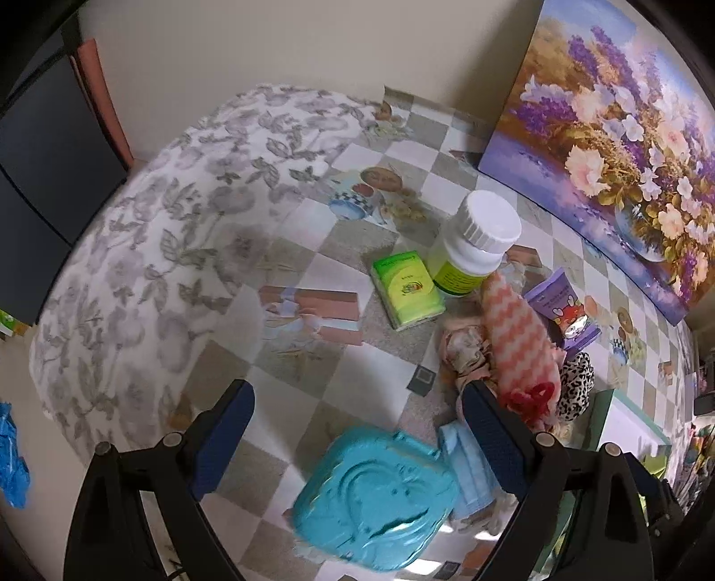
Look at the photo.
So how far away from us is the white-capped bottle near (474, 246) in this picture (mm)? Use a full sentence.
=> The white-capped bottle near (474, 246) lies at roughly 184 millimeters from the camera.
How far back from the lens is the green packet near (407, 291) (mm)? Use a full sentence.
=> The depth at the green packet near (407, 291) is 231 millimeters.
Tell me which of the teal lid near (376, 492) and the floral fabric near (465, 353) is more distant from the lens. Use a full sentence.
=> Of the teal lid near (376, 492) and the floral fabric near (465, 353), the more remote from the camera is the floral fabric.
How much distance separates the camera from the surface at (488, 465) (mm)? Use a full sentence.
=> Along the camera's viewing axis, the surface at (488, 465) is 184 millimeters out.
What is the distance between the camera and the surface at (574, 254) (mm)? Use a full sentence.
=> The surface at (574, 254) sits 300 millimeters from the camera.
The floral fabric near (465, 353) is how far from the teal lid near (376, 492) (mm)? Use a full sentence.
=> The straight-line distance between the teal lid near (376, 492) and the floral fabric near (465, 353) is 138 millimeters.
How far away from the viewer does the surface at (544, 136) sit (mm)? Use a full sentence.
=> The surface at (544, 136) appears at a camera distance of 252 millimeters.
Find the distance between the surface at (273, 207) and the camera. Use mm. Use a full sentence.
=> As far as I can tell, the surface at (273, 207) is 283 millimeters from the camera.
